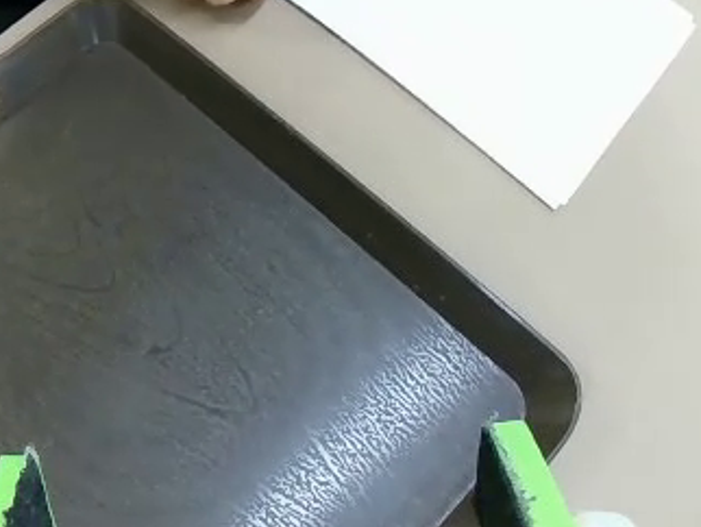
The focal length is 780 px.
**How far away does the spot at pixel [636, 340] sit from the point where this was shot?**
0.426 m.

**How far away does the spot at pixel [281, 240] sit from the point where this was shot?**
0.416 m.

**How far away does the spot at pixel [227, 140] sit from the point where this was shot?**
0.435 m.

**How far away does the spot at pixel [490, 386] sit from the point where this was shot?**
0.397 m.

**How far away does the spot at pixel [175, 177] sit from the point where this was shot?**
0.424 m.

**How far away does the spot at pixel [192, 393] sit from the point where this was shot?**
0.381 m.

